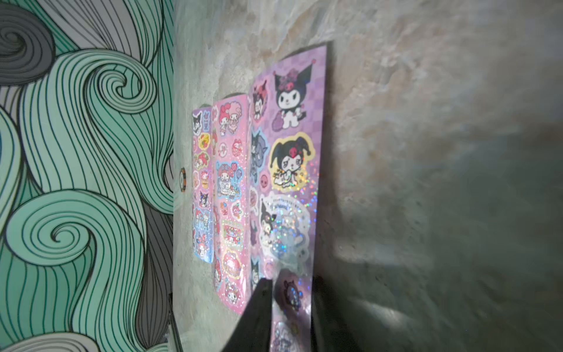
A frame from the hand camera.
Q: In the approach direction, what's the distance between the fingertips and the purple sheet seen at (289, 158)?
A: 0.018 metres.
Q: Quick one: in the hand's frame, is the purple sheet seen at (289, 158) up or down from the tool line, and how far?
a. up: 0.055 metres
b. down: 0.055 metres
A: a
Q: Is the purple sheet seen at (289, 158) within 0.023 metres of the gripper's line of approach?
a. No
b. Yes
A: a
